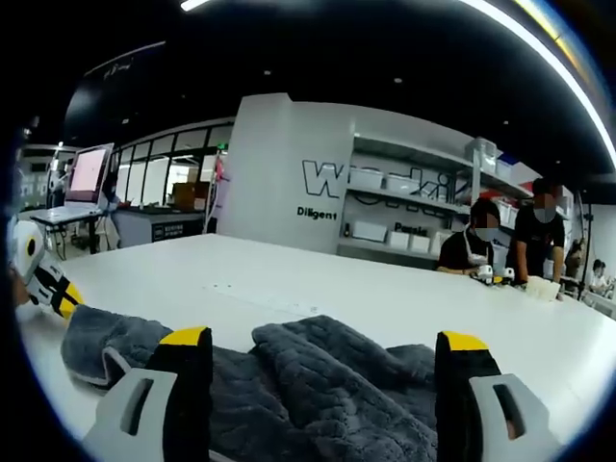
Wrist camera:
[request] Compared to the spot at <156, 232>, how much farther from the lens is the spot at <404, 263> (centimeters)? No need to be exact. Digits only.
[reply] 84
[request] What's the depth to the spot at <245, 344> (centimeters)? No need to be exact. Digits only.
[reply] 25
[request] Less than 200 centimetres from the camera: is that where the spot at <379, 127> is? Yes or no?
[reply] No
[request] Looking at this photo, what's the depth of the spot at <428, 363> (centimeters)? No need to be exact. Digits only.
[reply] 23
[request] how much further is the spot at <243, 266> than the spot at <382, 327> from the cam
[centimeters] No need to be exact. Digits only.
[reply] 25
